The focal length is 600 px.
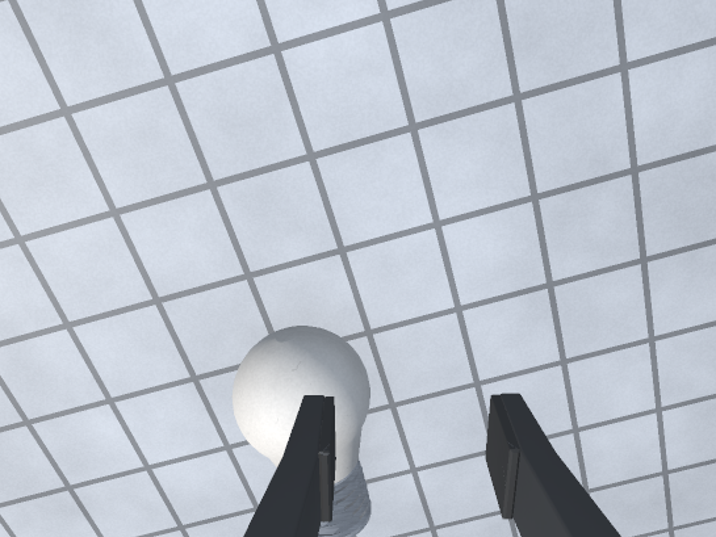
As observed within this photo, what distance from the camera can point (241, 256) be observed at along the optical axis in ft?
0.653

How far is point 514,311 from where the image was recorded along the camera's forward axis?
0.683ft

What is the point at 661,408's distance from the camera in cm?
22.5

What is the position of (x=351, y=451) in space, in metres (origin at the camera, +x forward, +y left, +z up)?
(0.191, 0.002, -0.058)

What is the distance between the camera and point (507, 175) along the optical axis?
0.189 metres

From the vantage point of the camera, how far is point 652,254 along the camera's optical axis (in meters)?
0.200

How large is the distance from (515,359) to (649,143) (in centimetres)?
8.6

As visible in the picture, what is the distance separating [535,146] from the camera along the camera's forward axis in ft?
0.607

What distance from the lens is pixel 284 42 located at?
0.173m

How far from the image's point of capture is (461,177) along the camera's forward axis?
0.620 feet

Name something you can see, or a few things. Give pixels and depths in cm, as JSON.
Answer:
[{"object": "bulb", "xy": [279, 399], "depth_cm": 17.3}]

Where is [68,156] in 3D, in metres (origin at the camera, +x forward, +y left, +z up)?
(0.186, 0.087, 0.034)
